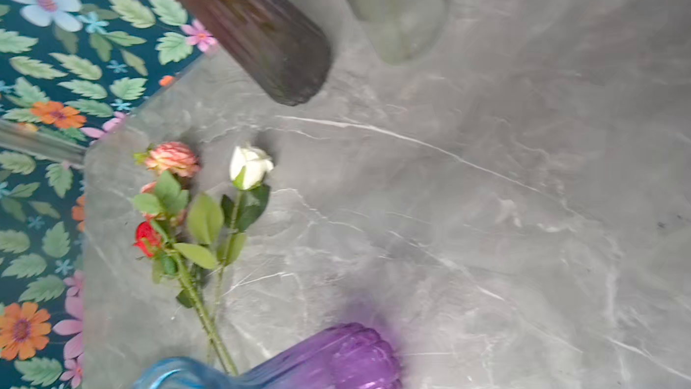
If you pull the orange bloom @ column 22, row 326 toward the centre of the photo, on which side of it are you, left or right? right
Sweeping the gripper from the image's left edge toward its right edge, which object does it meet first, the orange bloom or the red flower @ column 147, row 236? the orange bloom
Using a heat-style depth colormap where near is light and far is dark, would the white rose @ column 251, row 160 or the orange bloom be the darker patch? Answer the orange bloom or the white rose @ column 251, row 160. the orange bloom
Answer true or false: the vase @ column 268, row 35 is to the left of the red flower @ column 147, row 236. false
